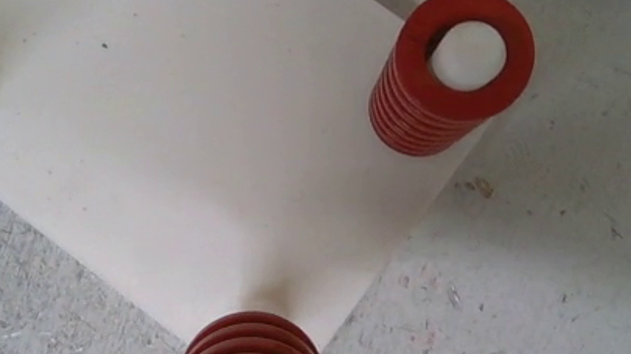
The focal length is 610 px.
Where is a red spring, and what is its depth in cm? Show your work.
Position in the image: (421, 115)
Opposite edges: (395, 47), (508, 103)
Size in the image = sqrt((508 - 395)**2 + (103 - 47)**2) = 126 px
Actual size ~ 2.7 cm
Depth = focal length * actual size / size in the image = 610 * 2.7 / 126 = 13.1 cm
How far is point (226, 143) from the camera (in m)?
0.19
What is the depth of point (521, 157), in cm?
19.3
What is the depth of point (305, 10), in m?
0.19
